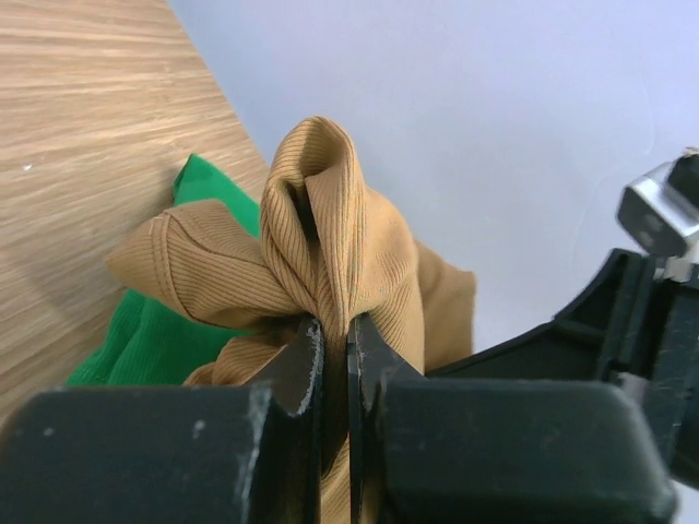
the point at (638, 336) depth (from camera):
15.9 cm
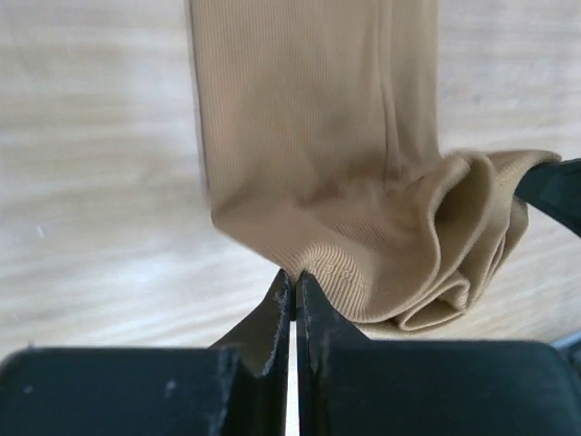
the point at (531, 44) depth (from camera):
29.8 cm
